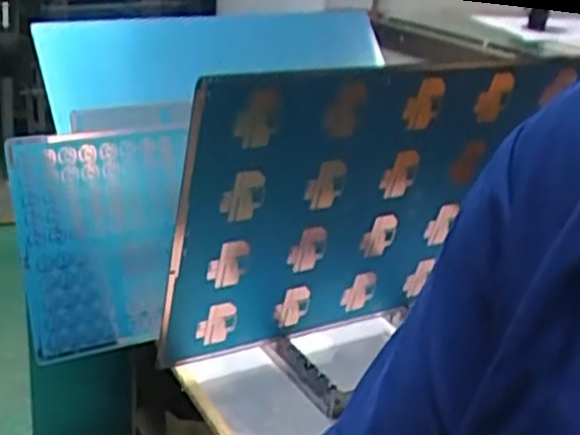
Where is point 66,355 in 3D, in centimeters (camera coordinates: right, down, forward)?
(-22.8, 14.2, 78.5)

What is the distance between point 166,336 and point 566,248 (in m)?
0.553

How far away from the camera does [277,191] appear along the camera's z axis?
69.9 centimetres

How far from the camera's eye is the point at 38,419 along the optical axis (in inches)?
50.74

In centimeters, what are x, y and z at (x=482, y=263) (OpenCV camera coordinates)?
(7.1, 1.7, 29.0)

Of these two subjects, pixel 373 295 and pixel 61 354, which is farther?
pixel 373 295

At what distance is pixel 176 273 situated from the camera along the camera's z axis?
0.701m

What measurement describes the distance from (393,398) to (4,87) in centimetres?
255.4

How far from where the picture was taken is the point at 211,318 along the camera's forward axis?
0.762 metres

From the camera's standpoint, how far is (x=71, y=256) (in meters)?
0.784

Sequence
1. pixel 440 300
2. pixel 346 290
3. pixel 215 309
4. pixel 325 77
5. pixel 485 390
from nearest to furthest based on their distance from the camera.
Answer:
pixel 485 390 < pixel 440 300 < pixel 325 77 < pixel 215 309 < pixel 346 290

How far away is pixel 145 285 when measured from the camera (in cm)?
82.2

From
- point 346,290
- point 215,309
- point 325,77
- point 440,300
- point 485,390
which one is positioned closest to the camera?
point 485,390

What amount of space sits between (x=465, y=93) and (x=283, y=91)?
0.208m

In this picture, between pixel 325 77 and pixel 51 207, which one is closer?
pixel 325 77

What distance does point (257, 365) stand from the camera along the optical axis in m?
0.821

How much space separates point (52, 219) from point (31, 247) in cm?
3.5

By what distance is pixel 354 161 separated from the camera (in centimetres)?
72.5

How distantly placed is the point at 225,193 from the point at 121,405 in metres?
0.846

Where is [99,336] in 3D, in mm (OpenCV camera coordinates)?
(-199, 125, 803)

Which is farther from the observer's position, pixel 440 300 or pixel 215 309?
pixel 215 309

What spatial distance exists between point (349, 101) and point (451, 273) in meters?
0.386

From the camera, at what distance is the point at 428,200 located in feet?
2.647
